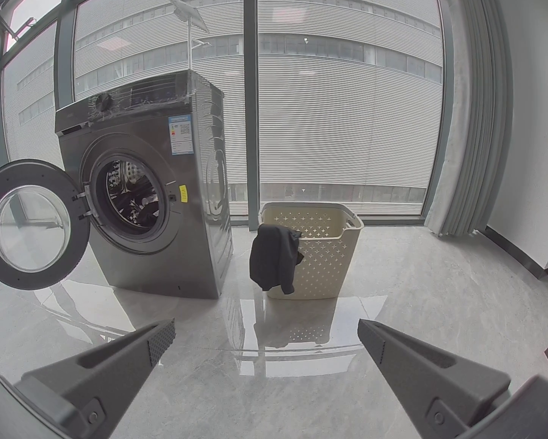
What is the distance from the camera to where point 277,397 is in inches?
17.52

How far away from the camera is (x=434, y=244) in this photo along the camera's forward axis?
1198 mm

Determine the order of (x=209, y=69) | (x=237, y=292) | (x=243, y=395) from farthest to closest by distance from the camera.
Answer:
(x=209, y=69) → (x=237, y=292) → (x=243, y=395)

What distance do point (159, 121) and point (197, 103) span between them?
118 millimetres

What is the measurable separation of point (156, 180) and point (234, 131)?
74.2 cm

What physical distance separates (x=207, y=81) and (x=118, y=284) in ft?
3.152

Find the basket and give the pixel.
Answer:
(322, 235)

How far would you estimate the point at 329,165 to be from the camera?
4.329ft

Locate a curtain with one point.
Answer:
(474, 106)

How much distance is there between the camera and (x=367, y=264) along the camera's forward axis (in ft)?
3.332

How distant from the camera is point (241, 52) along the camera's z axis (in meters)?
0.939

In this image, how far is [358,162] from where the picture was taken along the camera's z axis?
4.325 feet

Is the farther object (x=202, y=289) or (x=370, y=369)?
(x=202, y=289)

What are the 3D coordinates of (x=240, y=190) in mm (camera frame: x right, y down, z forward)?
(-230, -200, 1338)

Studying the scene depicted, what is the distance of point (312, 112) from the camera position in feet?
3.791

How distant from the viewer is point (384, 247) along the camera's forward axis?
3.843ft

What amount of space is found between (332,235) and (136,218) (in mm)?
869

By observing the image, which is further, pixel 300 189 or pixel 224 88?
pixel 300 189

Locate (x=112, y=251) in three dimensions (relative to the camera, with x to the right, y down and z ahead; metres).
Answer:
(-0.673, 0.134, 0.661)
